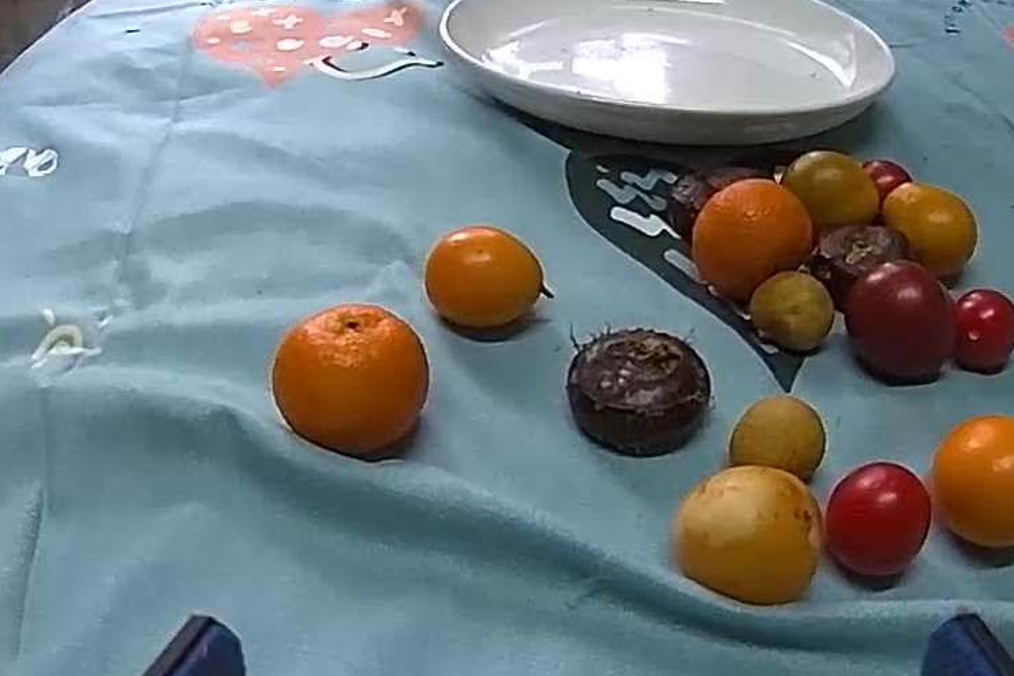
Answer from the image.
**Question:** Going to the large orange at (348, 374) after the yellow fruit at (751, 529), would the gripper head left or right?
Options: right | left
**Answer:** left

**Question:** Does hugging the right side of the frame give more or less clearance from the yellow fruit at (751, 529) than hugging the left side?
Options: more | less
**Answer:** less

